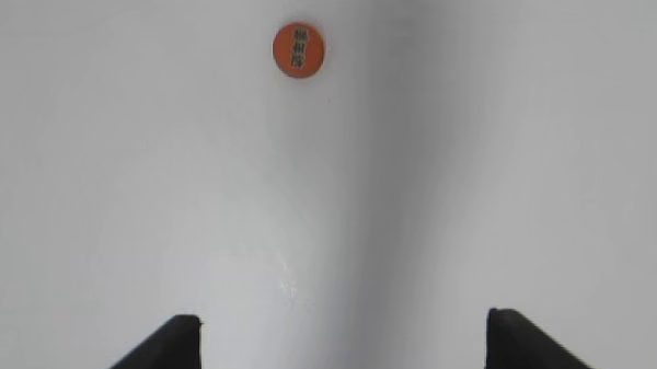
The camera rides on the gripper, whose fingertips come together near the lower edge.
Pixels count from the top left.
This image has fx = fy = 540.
Query: What's the spacing between the jaw tips and the orange cap (centimetres)?
Result: 21.3 cm
